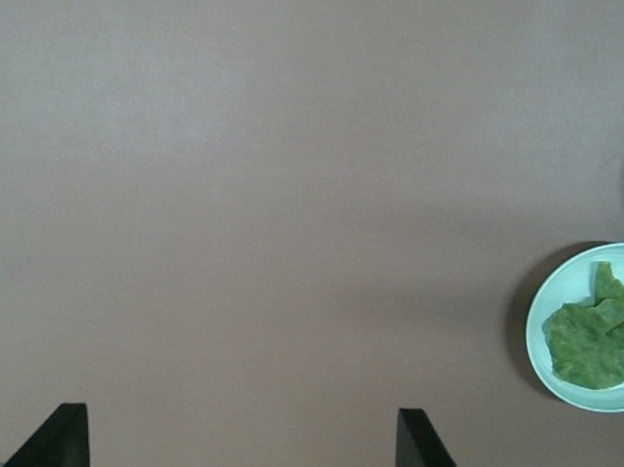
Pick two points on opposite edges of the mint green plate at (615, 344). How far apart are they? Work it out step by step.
Actual size ≈ 19.8 cm
Endpoints: (615, 244), (615, 410)
Size in the image = 410 - 244 = 166 px
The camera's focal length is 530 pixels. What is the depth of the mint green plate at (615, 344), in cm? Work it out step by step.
Depth = focal length · actual size / size in the image = 530 · 19.8 / 166 = 63.2 cm
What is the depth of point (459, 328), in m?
0.622
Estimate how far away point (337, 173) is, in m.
0.600
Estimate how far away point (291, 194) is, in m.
0.606
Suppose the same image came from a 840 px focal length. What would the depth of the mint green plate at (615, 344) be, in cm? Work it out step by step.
Depth = focal length · actual size / size in the image = 840 · 19.8 / 166 = 100.2 cm
